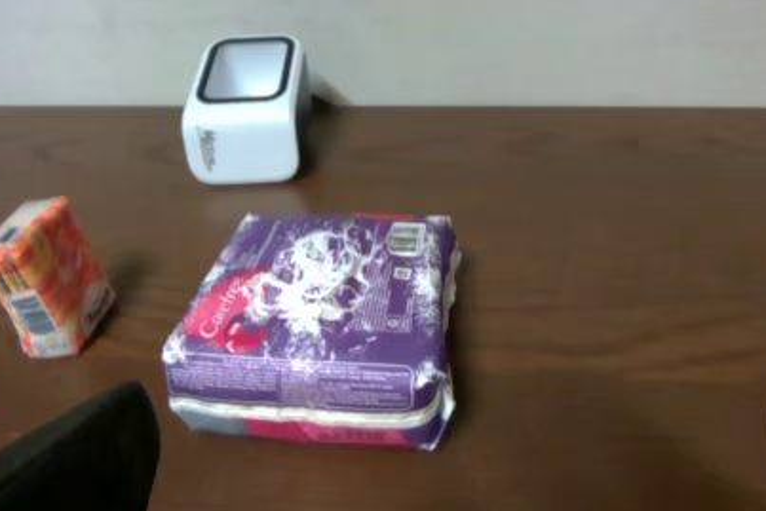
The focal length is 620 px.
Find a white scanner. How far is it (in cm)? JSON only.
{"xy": [248, 101], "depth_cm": 46.5}
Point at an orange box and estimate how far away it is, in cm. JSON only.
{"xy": [40, 268], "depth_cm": 30.8}
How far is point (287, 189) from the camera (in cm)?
48.4
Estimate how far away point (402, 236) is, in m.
0.320
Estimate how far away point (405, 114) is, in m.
0.596
